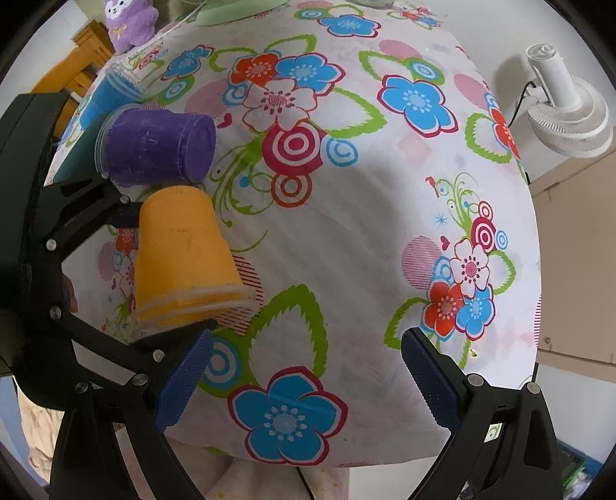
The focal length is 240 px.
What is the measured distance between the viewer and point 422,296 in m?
0.150

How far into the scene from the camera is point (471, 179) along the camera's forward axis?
0.513 feet

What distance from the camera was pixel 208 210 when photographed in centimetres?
13.2

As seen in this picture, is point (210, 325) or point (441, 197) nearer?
point (210, 325)

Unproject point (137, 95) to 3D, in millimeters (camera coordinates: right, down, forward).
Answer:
(-224, -223, 193)

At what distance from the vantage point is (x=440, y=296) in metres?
0.149

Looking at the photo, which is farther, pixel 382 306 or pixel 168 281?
pixel 382 306

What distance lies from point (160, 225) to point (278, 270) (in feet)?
0.266

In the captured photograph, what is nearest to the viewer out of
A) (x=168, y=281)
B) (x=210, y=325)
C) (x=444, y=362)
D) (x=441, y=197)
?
(x=444, y=362)

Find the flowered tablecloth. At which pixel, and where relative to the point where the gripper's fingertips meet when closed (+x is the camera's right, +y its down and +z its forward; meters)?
[347,231], offset (0.026, -0.058, 0.029)

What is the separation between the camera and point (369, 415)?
142 mm

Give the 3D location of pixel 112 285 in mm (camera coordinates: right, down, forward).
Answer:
(-183, 21, 168)

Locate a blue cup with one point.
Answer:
(108, 96)

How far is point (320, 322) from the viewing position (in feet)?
0.502

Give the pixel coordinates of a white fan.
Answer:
(566, 104)

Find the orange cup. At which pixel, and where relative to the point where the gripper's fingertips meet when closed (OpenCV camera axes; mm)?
(185, 254), offset (-61, -41, -23)

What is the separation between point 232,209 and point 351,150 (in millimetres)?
100

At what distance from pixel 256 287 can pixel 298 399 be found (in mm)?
85

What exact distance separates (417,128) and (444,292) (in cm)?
13.8

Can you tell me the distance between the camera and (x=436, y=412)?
68 mm

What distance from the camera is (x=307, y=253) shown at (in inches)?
6.24
